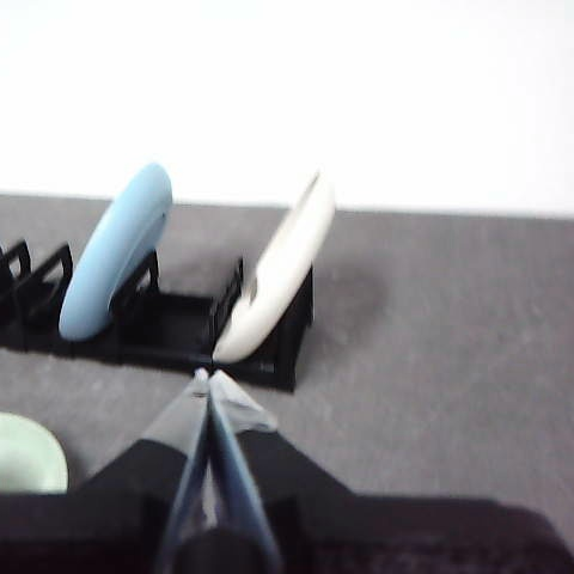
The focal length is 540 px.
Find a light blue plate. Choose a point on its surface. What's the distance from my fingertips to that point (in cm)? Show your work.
Where the fingertips would meet: at (210, 389), depth: about 13.4 cm
Light blue plate: at (127, 232), depth: about 46.0 cm
Ahead = object depth - fingertip depth = 46.0 - 13.4 = 32.6 cm
Right of the fingertips: about -7.1 cm
Down from the fingertips: about -7.1 cm
Straight-line distance = sqrt(ahead^2 + right^2 + down^2) = sqrt(32.6^2 + (-7.1)^2 + (-7.1)^2) = 34.1 cm
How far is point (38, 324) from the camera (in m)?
0.58
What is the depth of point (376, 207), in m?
0.80
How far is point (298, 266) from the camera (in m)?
0.42
